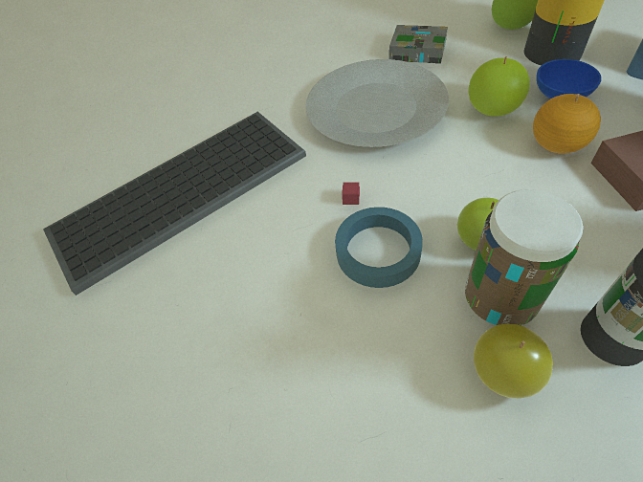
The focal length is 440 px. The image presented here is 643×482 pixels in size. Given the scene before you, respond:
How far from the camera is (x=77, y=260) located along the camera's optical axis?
550mm

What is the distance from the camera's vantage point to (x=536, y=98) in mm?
670

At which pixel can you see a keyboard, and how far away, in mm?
(167, 200), 597 mm

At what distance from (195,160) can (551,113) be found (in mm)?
483

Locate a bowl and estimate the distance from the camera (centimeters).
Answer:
(567,77), 67.9 centimeters

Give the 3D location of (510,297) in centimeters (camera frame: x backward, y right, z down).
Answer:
(-41.1, 17.4, 5.3)

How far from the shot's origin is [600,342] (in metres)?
0.420

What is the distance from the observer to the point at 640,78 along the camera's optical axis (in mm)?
672

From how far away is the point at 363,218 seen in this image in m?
0.537

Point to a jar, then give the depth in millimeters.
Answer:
(521, 255), 365 millimeters

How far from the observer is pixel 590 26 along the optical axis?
665 millimetres

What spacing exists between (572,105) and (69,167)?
2.381 ft

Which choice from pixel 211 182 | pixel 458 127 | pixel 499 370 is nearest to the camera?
pixel 499 370

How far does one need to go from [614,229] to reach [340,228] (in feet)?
1.047

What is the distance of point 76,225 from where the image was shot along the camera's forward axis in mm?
587

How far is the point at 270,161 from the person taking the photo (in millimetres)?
623

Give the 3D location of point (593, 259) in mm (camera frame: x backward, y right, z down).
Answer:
(-498, 304, 21)

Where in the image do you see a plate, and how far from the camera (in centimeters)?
[377,102], 69.8 centimeters

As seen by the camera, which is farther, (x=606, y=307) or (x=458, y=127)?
(x=458, y=127)

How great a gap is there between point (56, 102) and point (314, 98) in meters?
0.491
